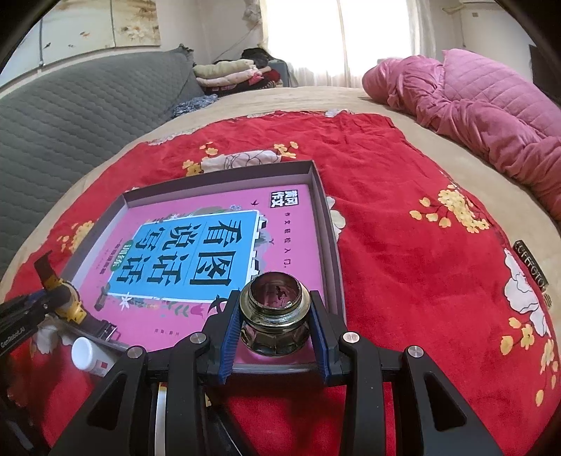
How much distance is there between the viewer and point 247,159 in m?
0.328

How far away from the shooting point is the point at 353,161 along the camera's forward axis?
300mm

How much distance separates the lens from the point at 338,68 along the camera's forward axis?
188.1 centimetres

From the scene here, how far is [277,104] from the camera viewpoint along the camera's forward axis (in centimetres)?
80.0

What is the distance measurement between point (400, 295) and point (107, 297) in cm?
27.3

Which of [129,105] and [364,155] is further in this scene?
[129,105]

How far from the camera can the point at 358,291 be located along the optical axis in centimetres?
14.8

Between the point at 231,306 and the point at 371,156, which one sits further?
the point at 371,156

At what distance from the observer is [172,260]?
0.195 metres

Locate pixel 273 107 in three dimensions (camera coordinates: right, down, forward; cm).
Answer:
(-1.4, -52.4, 74.1)

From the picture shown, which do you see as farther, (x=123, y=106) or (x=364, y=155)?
(x=123, y=106)

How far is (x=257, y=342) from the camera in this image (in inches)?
4.09

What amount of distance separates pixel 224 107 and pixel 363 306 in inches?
43.18

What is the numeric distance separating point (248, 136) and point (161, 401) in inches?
18.46

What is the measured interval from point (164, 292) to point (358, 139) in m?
0.402

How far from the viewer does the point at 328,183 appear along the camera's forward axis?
26.8 cm

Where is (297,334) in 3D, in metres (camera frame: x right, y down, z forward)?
(0.010, 0.049, 0.104)
